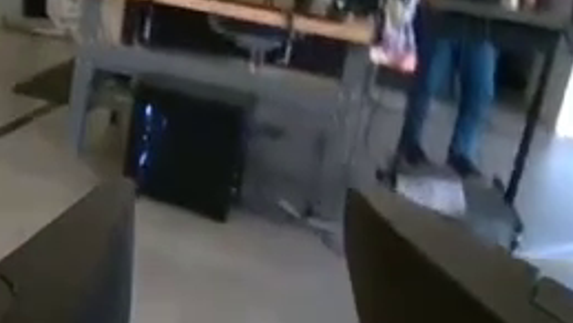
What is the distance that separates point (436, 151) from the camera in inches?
158.56

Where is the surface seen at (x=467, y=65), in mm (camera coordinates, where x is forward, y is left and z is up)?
(3699, -886, 491)

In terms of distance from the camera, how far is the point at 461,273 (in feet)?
0.26

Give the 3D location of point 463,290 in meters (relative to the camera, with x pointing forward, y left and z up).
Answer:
(0.076, -0.017, -0.013)

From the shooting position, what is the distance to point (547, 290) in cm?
7.4

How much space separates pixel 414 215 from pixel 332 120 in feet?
9.92

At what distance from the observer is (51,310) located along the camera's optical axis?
63 millimetres

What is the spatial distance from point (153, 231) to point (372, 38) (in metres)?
1.20

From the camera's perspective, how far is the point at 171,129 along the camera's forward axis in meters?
2.90

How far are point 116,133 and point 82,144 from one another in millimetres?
239

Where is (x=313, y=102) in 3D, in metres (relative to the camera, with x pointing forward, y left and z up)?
(3.055, -0.100, 0.254)

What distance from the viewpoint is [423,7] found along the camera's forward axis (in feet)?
10.76

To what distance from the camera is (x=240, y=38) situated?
3334 millimetres

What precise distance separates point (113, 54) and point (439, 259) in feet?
10.47

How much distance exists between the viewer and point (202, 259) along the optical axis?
8.241 feet

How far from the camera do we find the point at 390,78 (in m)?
4.38

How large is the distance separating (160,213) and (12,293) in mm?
2792
